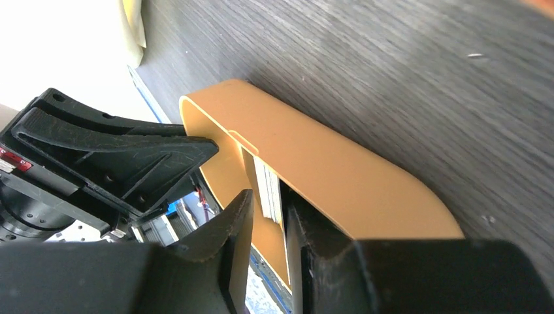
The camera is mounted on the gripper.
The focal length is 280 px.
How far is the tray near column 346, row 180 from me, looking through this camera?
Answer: 10.5 cm
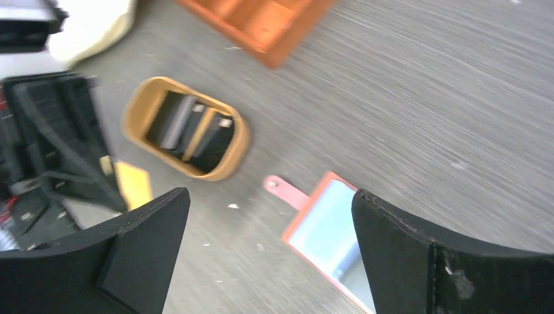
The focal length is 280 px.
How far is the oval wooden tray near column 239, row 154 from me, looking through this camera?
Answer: 37.6 cm
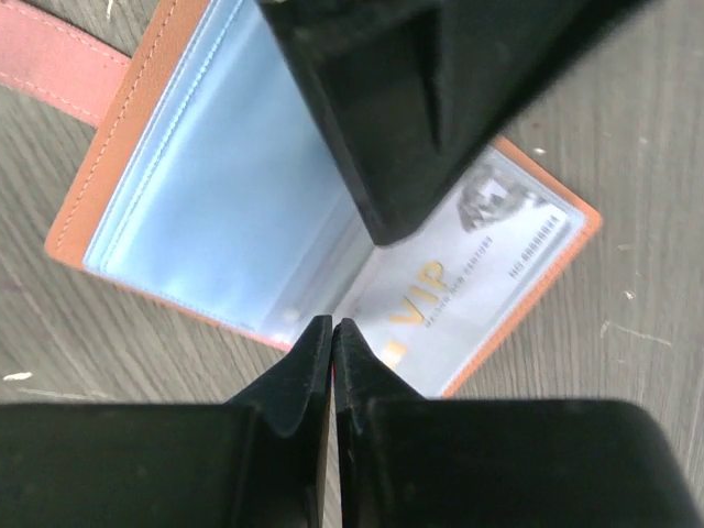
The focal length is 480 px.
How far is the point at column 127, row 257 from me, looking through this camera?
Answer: 14.0 cm
